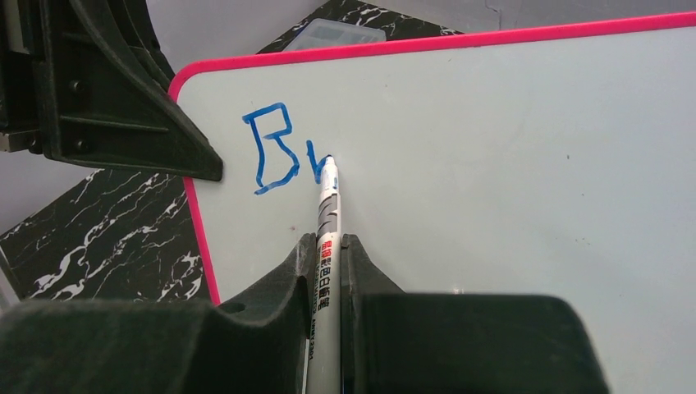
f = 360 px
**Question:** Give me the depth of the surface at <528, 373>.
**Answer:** 3.0 cm

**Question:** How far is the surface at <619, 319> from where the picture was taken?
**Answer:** 19.4 cm

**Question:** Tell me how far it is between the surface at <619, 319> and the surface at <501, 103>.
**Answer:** 13.9 cm

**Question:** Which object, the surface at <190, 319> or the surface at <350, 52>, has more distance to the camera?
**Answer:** The surface at <350, 52>

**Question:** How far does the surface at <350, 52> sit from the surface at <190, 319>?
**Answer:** 15.6 cm

